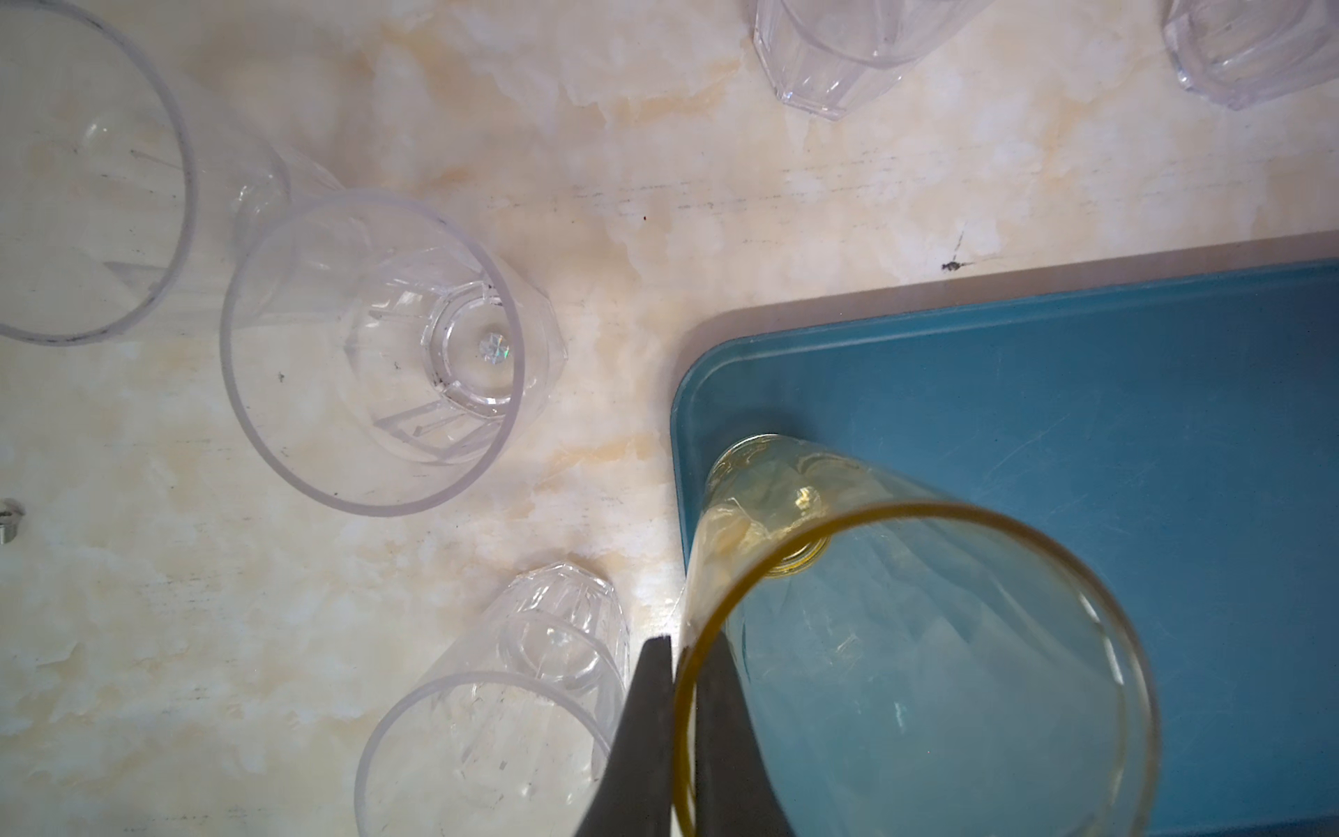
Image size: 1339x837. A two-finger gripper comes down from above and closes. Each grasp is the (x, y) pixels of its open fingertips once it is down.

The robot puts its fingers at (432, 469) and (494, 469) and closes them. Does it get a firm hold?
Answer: No

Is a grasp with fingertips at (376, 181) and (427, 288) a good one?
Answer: Yes

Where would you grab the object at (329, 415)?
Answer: [[388, 179], [402, 302]]

